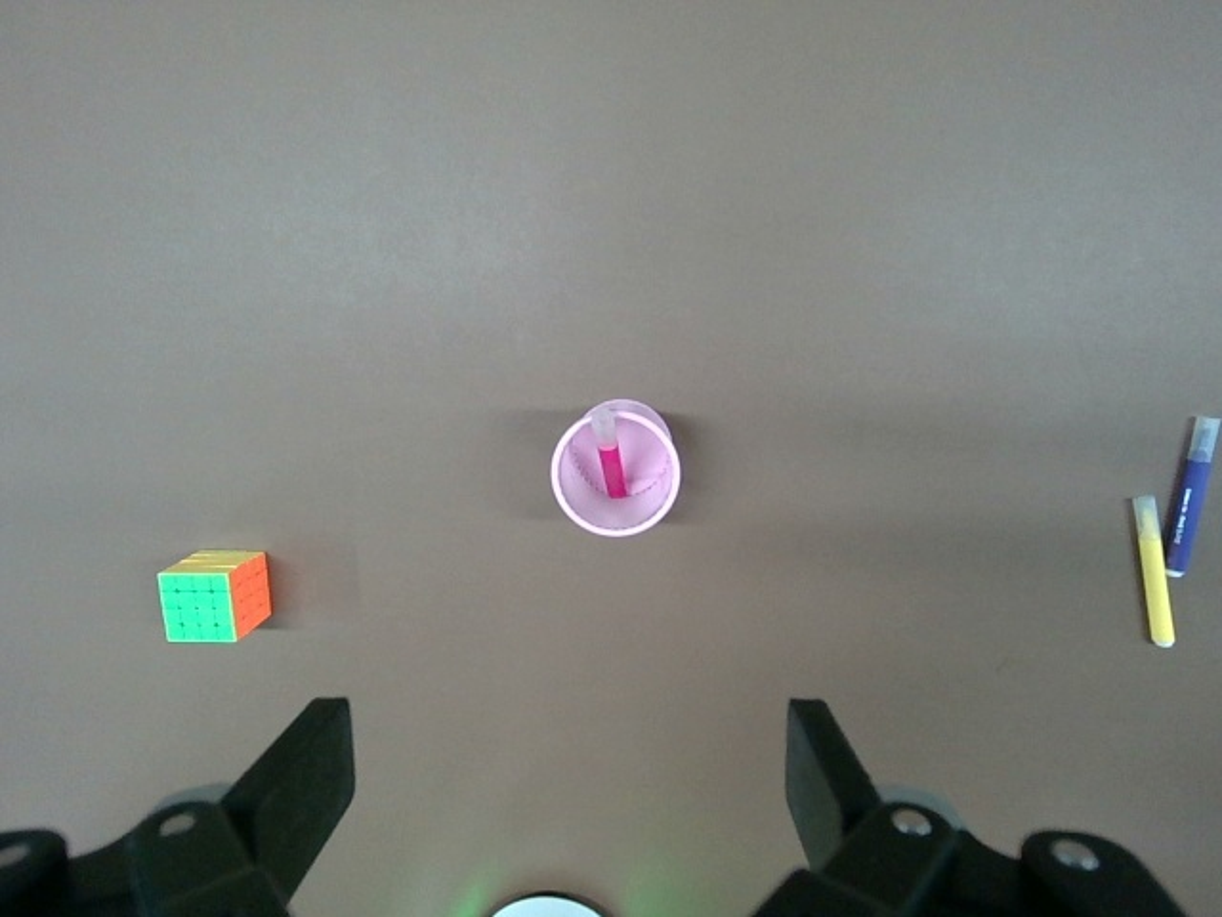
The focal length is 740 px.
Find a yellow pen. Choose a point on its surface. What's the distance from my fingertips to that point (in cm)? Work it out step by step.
Where the fingertips would meet: at (570, 746), depth ≈ 16.4 cm
Yellow pen: at (1142, 505), depth ≈ 59.0 cm
Forward = object depth - fingertip depth = 59.0 - 16.4 = 42.6 cm
Right of the fingertips ≈ 43.3 cm
Down from the fingertips ≈ -3.1 cm
Distance = √(forward² + right² + down²) = √(42.6² + 43.3² + (-3.1)²) = 60.8 cm
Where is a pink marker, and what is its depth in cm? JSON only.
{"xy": [604, 421], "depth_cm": 49.4}
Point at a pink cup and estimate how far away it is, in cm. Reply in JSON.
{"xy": [652, 507], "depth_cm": 54.1}
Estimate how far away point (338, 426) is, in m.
0.623
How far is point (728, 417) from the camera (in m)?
0.602
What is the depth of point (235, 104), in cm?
57.7
